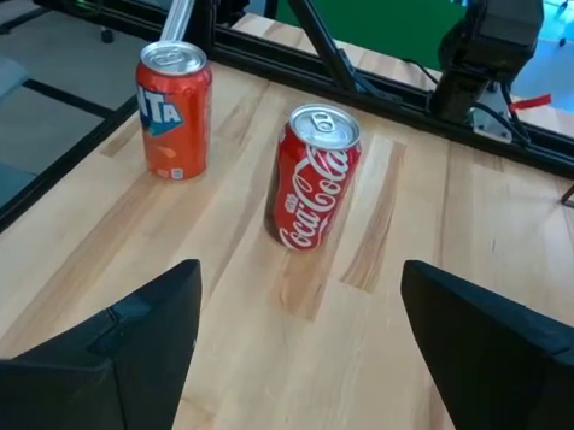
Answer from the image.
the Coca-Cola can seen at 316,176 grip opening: 5.7 centimetres
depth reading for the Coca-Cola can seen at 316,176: 29.1 centimetres
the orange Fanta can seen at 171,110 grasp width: 6.2 centimetres
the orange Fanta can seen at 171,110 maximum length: 12.6 centimetres
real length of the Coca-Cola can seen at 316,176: 12.9 centimetres
